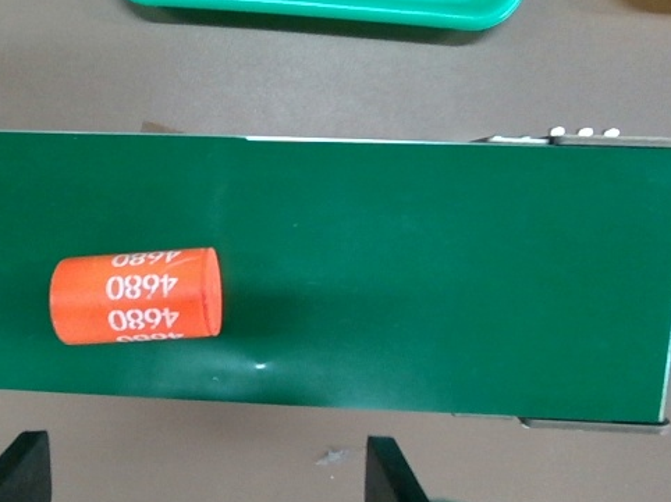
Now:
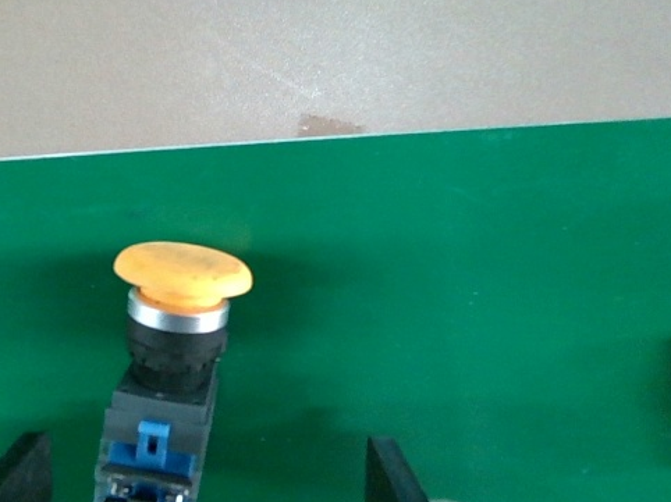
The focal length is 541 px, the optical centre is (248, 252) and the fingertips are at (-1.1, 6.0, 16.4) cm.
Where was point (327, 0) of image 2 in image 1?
[163, 49]
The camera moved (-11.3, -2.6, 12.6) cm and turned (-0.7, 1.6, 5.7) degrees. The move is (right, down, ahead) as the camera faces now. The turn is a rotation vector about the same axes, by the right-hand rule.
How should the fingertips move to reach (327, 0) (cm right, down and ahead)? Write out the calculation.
In image 1: (163, 49)
Lens distortion: small
Without the rotation = (163, 49) rotated by (0.7, -1.6, -5.7) degrees = (127, 51)
Parallax in x = 127 - 327 = -200 px
Pixels from centre = 127 - 248 = -121 px
Depth = (focal length * move right - pixels from centre * move ahead) / parallax = (541 * (-11.3) - (-121) * 12.6) / (-200) = (-6113.3 - (-1524.6)) / (-200) = -4588.7 / (-200) = 22.9 cm
Right of the camera = (x - centre x) * depth / focal length = (327 - 248) * 22.9 / 541 = 3.3 cm
Down from the camera = (y - centre y) * depth / focal length = (0 - 252) * 22.9 / 541 = -10.7 cm
From the fingertips = (right, down, depth) - fingertips = (3.3, -10.7, 22.9) - (-1.1, 6.0, 16.4) = (4.4, -16.7, 6.5) cm
Would closing now pinch that exact spot? no
